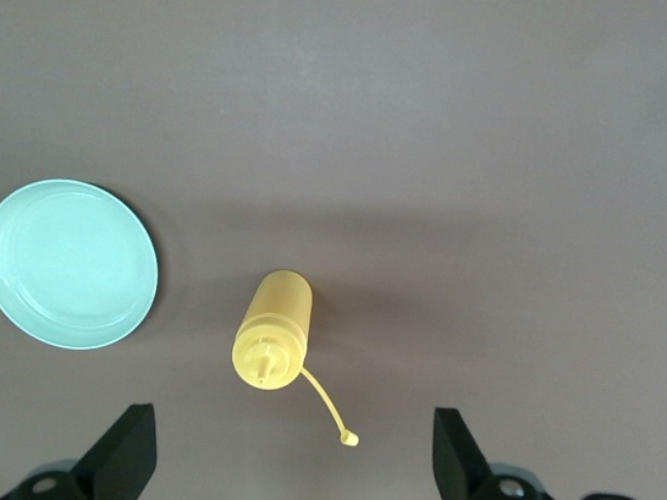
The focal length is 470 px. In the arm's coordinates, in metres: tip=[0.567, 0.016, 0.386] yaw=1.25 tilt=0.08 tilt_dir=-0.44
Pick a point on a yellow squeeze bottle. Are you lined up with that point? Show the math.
Yellow squeeze bottle: at (273, 330)
Where the gripper would land: (320, 231)
Gap right in the picture ~ -0.038 m
Gap up in the picture ~ -0.057 m
Picture right, in the arm's axes = (cos(yaw), sin(yaw)) = (cos(1.25), sin(1.25)) = (0.315, 0.949)
Picture up, in the arm's axes = (-sin(yaw), cos(yaw)) = (-0.949, 0.315)
Move = gap right * picture right + gap up * picture up = -0.038 * (0.315, 0.949) + (-0.057) * (-0.949, 0.315) = (0.042, -0.054) m
Target = tip + move = (0.567, 0.016) + (0.042, -0.054) = (0.609, -0.038) m
Length of the move = sqrt(0.042**2 + (-0.054)**2) = 0.068 m
Lined up (within 0.02 m)? 0.068 >= 0.02, so no
